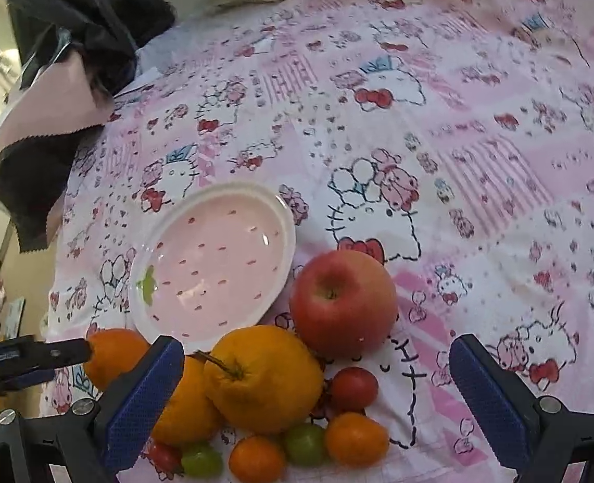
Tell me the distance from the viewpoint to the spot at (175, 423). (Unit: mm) 201 mm
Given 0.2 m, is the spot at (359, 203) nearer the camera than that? No
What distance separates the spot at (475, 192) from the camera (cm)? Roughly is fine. 26 cm
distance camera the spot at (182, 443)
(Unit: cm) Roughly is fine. 21 cm
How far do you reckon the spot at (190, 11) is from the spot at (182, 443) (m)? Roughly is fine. 1.64 m
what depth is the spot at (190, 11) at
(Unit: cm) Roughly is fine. 118 cm
